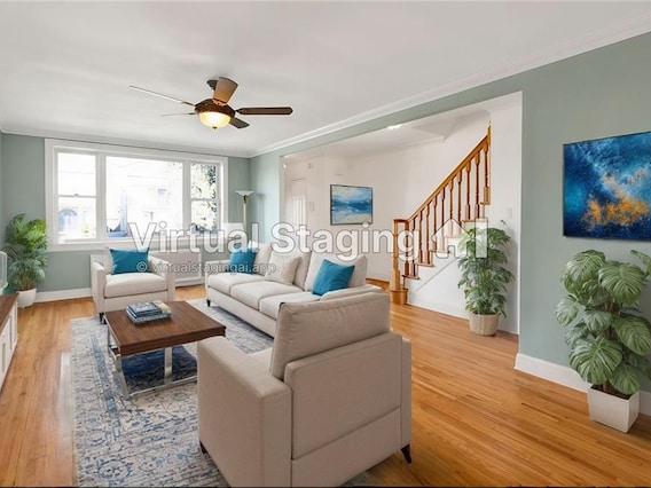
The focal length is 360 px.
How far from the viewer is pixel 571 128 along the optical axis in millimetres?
2770

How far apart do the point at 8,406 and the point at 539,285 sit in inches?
156

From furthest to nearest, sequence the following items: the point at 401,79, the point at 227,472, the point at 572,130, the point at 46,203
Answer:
the point at 46,203 → the point at 401,79 → the point at 572,130 → the point at 227,472

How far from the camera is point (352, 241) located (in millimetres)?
7636

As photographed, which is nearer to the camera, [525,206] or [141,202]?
[525,206]

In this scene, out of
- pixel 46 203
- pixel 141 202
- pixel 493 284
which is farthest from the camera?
pixel 141 202

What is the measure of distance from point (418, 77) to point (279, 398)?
3.06 m

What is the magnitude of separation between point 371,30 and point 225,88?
4.09 feet

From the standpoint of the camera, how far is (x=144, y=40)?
2.55 m

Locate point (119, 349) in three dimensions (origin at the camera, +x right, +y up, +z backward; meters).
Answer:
(-1.41, -0.73, -2.42)

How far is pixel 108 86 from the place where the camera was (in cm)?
341

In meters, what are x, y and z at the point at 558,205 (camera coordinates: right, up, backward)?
(1.79, 0.29, -2.85)

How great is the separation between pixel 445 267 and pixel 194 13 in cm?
394

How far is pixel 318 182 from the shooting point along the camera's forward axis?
24.0 ft

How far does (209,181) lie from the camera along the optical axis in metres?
6.83

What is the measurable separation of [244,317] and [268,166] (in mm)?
3426

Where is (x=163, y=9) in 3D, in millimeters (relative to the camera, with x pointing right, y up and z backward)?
(-1001, 1443, -2182)

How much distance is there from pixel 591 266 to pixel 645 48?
1.47m

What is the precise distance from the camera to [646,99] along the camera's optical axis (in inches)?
96.0

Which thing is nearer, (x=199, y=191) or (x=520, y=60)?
(x=520, y=60)

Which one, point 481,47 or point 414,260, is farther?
point 414,260

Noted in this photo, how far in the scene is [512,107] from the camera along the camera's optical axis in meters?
3.89

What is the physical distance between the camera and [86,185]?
18.3ft
